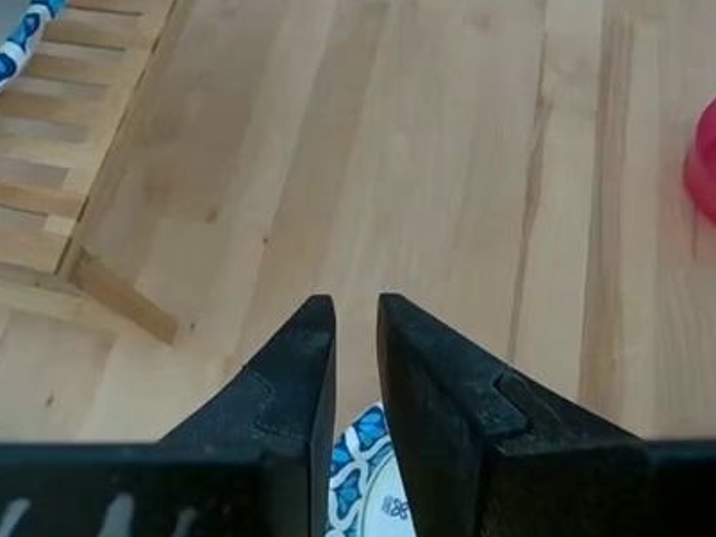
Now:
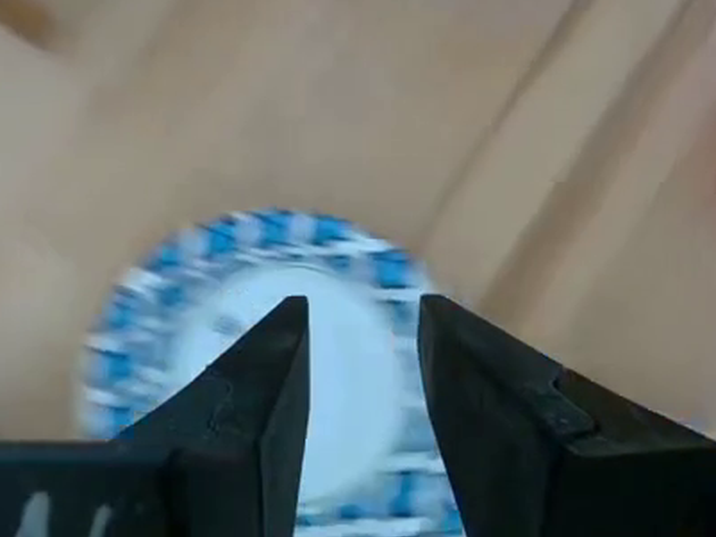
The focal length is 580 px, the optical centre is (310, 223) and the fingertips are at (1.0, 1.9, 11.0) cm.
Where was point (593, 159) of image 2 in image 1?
[600, 270]
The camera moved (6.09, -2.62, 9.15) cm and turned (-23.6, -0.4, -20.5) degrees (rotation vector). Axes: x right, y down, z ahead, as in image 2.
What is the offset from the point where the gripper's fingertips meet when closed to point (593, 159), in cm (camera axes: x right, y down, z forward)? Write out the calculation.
In image 1: (600, 270)
Lens distortion: small, but the shift is too small to rely on once the turn is undone
Depth ≈ 31.0 cm
Right of the camera ≈ 15.3 cm
Down from the camera ≈ -3.4 cm
Offset = (right, down, depth) − fingertips = (15.3, -3.4, 31.0) − (1.0, 1.9, 11.0) = (14.3, -5.3, 20.0) cm
If I closed now, would that point be between the fingertips? no
